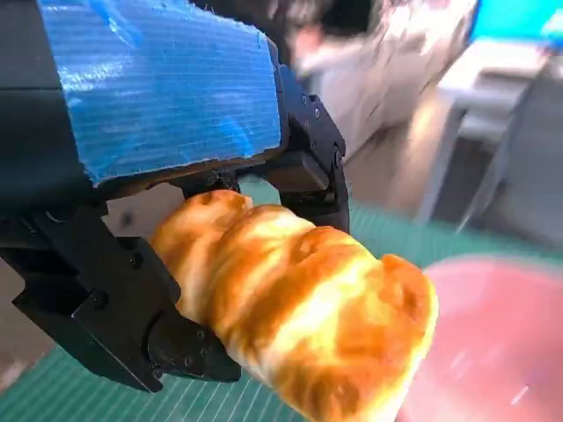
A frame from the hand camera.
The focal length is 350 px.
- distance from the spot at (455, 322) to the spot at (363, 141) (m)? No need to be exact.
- 2.2 metres
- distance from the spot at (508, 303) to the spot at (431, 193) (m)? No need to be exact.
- 1.3 metres
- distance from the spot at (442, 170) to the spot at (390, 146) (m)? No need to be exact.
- 1.1 metres
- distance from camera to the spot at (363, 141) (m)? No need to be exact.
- 2.4 metres
